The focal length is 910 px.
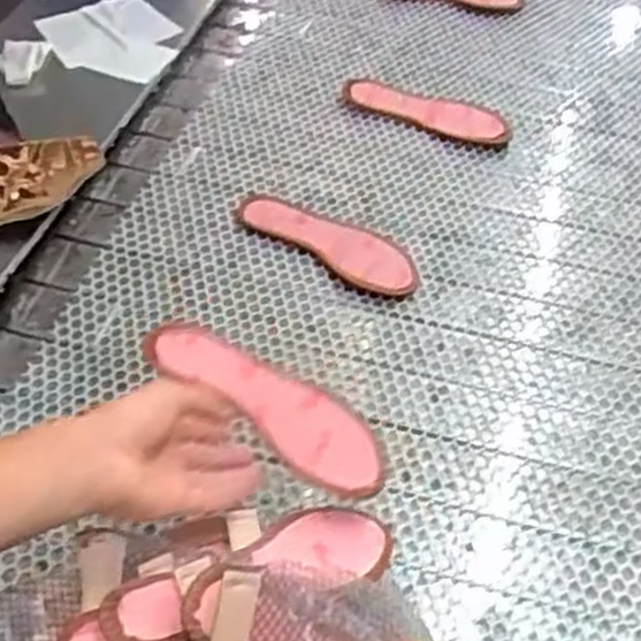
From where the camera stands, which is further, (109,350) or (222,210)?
(222,210)

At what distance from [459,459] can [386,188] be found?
1.193 ft

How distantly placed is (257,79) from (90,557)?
2.432ft

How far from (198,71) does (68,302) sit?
414 mm

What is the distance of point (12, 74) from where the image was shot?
3.731 ft

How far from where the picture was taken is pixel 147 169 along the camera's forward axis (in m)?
1.08

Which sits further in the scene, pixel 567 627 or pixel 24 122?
pixel 24 122

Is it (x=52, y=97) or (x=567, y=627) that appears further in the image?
(x=52, y=97)

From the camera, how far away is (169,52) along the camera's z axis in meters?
1.21

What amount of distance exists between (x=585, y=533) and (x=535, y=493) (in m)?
0.06

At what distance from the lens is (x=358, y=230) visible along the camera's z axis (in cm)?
103.0

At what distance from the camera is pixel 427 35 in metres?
1.28

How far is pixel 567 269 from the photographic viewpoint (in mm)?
1014

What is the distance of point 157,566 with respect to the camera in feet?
2.17

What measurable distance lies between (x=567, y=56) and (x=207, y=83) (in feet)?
1.68

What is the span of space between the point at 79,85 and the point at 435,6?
0.54m

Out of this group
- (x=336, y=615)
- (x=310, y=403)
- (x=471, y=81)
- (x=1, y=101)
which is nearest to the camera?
(x=336, y=615)

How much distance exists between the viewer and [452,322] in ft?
3.16

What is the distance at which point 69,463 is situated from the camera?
54.7 centimetres

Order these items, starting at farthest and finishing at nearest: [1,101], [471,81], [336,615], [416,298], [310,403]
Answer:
1. [471,81]
2. [1,101]
3. [416,298]
4. [310,403]
5. [336,615]

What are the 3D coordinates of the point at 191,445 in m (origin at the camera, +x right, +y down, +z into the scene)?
(-0.094, 0.092, 0.682)

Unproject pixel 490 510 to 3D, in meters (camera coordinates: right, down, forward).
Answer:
(0.155, 0.172, 0.834)

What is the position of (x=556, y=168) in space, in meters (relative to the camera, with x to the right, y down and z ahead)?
(0.295, -0.190, 1.121)
